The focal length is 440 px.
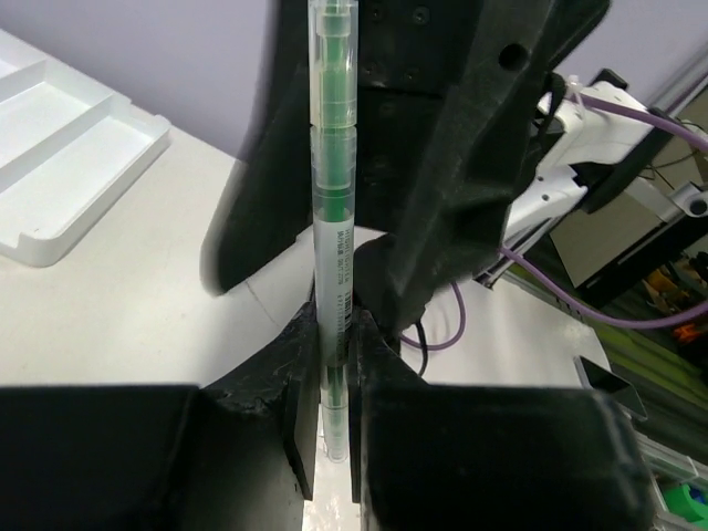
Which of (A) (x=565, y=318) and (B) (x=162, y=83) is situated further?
(A) (x=565, y=318)

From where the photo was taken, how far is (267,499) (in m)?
0.068

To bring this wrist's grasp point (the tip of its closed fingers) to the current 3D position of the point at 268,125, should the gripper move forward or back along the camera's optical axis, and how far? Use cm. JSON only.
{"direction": "back", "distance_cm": 2.9}

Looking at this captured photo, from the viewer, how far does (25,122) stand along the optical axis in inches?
18.82

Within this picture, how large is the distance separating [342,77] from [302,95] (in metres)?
0.043

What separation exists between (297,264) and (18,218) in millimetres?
291

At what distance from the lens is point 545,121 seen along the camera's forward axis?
0.284 m

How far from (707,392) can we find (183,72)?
158.74 inches

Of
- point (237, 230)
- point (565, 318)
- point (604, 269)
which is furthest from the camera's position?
point (604, 269)

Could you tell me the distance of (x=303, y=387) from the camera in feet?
0.320

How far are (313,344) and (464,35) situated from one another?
10.8 centimetres

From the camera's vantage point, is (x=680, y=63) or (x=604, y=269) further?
(x=604, y=269)

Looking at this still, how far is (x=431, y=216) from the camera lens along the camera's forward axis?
0.105m

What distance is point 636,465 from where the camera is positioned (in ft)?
0.099

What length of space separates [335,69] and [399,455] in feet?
0.240

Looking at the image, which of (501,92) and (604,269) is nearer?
(501,92)

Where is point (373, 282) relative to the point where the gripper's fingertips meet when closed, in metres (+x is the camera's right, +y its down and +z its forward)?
(0.025, -0.004, 0.266)

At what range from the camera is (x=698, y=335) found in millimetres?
3477

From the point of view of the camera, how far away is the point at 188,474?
1.66 inches

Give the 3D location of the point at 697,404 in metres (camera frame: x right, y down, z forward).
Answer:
(2.374, 0.932, 2.971)

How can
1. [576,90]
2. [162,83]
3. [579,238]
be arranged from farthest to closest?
1. [579,238]
2. [162,83]
3. [576,90]

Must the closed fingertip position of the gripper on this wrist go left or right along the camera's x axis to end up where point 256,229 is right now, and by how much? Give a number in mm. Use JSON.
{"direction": "left", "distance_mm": 21}

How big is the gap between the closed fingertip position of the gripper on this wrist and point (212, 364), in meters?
0.296

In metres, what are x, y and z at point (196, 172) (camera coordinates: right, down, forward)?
(-0.210, -0.130, 0.577)

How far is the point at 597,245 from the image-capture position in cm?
318.4

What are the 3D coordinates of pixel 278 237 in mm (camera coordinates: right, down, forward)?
(-23, -10, 133)

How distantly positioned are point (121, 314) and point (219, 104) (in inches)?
14.55
